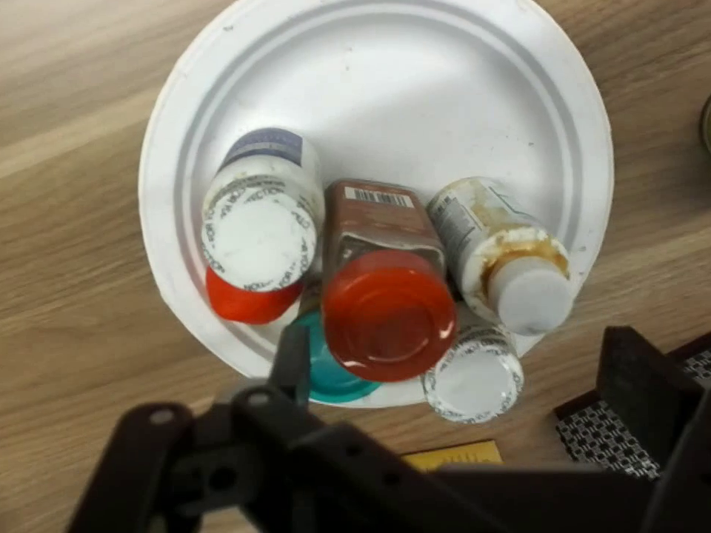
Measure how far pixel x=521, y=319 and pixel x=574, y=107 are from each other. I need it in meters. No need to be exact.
0.11 m
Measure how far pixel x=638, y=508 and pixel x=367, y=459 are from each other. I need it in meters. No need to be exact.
0.04 m
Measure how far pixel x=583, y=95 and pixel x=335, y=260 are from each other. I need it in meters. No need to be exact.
0.13 m
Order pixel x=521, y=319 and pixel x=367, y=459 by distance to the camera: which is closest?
Pixel x=367, y=459
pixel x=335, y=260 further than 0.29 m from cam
No
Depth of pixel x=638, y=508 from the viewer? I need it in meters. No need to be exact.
0.09 m
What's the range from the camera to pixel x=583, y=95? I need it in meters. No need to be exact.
0.23 m
